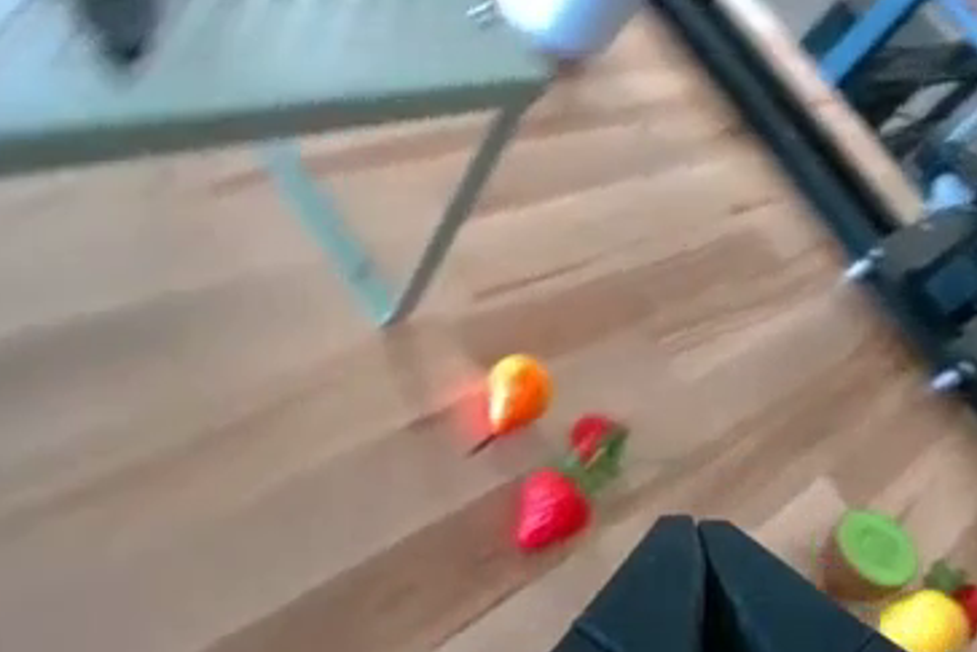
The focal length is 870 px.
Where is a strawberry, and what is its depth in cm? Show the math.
Location: (551, 500)
Endpoints: (552, 470), (552, 543)
Size in pixels = 543 − 470 = 73 px
Actual size ≈ 3.1 cm
Depth = focal length × actual size / size in pixels = 870 × 3.1 / 73 = 36.9 cm
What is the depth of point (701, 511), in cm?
44.9
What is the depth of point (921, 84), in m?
2.36
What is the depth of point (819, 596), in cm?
7.9
